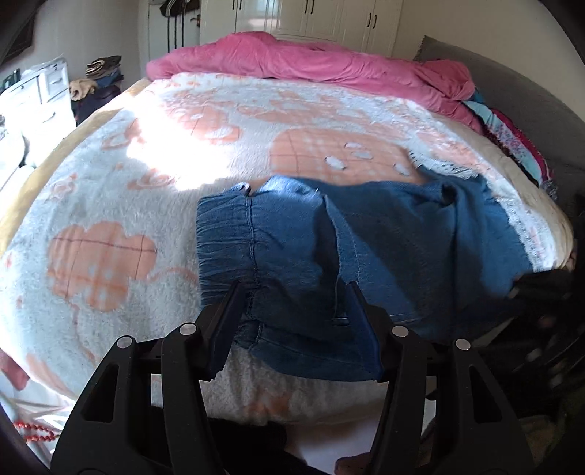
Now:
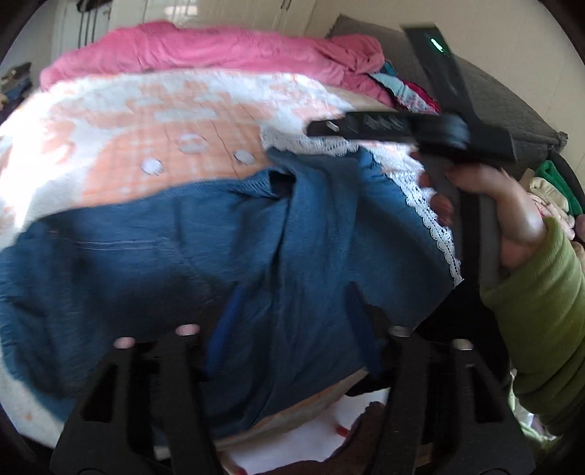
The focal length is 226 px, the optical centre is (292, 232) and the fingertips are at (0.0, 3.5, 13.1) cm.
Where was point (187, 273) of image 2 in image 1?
[408, 244]
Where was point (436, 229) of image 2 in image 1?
[528, 245]
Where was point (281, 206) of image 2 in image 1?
[451, 210]
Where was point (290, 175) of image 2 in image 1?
[451, 188]
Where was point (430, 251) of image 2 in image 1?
[523, 262]
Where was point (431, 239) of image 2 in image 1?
[523, 253]
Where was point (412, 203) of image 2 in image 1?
[512, 223]
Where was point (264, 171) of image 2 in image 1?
[438, 183]
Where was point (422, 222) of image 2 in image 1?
[518, 239]
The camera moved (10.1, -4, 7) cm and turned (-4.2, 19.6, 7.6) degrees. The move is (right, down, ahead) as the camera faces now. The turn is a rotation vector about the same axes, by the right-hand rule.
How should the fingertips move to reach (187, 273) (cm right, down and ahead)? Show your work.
Match in image 1: (408, 244)
Lens distortion: too large to triangulate
Estimated depth ≈ 13.6 cm
Right of the camera ≈ -6.9 cm
Down from the camera ≈ 2.7 cm
From the fingertips = (right, down, depth) − fingertips = (-6.9, 2.7, 13.6) − (0.0, 3.5, 13.1) = (-6.9, -0.8, 0.5) cm
Between the fingers? no
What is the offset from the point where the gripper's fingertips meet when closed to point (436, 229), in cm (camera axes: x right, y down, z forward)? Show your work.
Match in image 1: (528, 245)
Lens distortion: too large to triangulate
Estimated depth ≈ 27.3 cm
Right of the camera ≈ 20.4 cm
Down from the camera ≈ -0.5 cm
From the fingertips = (right, down, depth) − fingertips = (20.4, -0.5, 27.3) − (0.0, 3.5, 13.1) = (20.4, -4.0, 14.2) cm
Between the fingers? no
